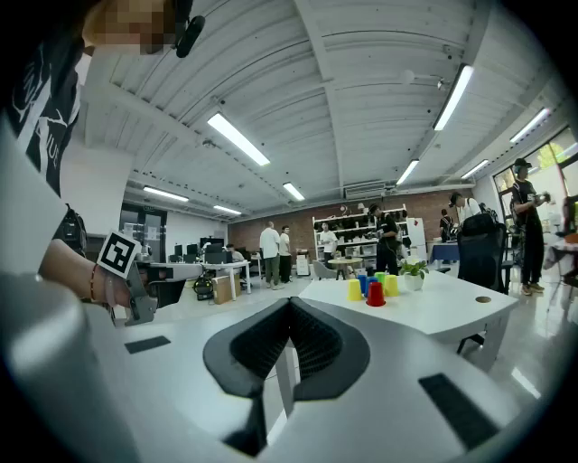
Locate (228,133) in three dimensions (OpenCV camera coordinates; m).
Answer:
(-0.789, -1.255, 1.442)

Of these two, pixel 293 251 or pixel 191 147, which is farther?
pixel 293 251

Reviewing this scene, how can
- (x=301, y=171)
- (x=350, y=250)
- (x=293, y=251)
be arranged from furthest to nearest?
(x=293, y=251) > (x=350, y=250) > (x=301, y=171)

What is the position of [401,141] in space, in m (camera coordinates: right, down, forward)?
(2.336, -1.882, 2.071)

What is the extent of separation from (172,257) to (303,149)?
5.297 metres

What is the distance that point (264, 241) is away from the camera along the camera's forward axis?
3447 mm

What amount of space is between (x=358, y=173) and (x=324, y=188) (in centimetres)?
125.6

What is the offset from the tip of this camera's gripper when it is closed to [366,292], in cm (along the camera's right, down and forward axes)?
(34.3, 21.5, 42.0)

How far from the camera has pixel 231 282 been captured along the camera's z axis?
2.606 m

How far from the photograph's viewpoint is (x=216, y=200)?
4.430 meters

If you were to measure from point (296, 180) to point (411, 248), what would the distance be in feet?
13.058

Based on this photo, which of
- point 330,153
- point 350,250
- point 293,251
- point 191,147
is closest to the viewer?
point 191,147

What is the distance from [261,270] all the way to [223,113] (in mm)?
4970

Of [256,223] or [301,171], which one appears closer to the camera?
[301,171]

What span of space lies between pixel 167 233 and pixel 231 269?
374.8cm

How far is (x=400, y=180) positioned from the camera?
9.803 ft

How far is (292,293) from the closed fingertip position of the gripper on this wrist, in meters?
3.115

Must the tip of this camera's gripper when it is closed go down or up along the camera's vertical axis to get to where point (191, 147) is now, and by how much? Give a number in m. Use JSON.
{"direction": "up", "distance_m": 1.596}

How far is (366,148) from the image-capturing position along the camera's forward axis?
2.438 meters

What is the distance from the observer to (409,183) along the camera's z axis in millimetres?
3642

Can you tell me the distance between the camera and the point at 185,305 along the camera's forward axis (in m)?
2.110

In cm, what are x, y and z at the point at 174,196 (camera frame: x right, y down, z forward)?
(-287.5, -87.1, 277.3)

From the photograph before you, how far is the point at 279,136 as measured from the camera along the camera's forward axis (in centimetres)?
210.3

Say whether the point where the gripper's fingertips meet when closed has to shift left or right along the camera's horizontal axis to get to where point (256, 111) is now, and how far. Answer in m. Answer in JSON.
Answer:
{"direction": "left", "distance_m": 0.475}

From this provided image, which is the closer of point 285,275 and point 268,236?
point 268,236

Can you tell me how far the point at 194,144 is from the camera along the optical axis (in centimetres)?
175.2

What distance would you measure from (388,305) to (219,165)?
11.262 feet
